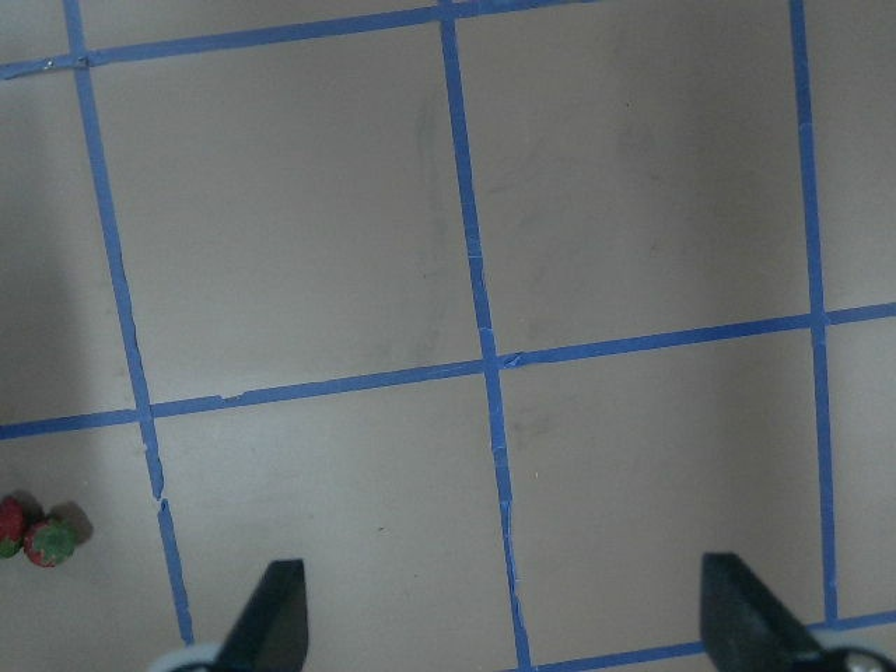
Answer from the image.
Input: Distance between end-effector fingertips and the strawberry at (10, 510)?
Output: 42.7 cm
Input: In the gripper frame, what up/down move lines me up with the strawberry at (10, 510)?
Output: 9.0 cm down
